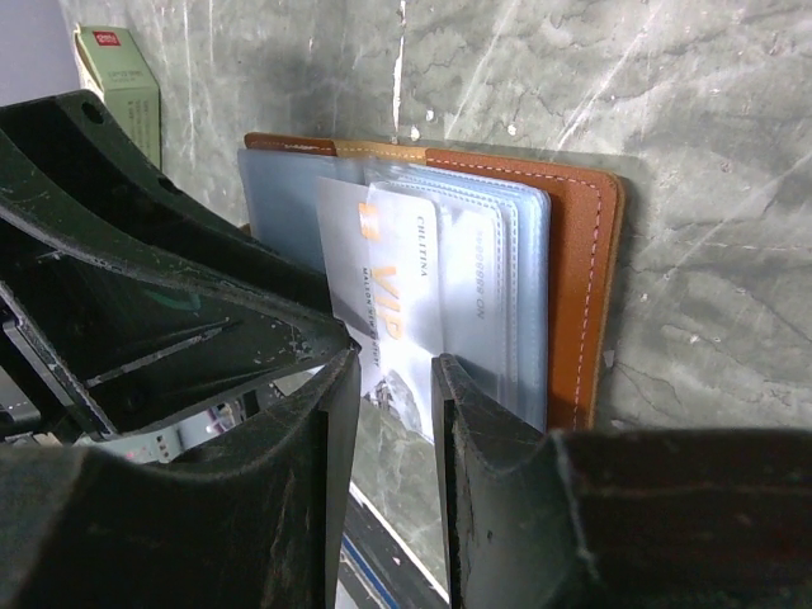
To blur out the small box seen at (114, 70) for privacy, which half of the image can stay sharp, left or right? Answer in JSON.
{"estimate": "right"}
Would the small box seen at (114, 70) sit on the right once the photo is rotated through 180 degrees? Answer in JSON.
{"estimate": "yes"}
